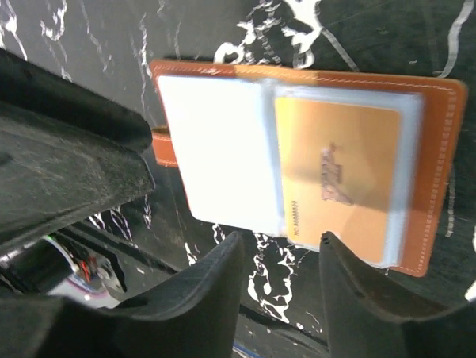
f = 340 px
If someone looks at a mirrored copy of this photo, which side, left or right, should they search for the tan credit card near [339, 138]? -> left
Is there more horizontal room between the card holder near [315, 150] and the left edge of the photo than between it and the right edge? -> yes
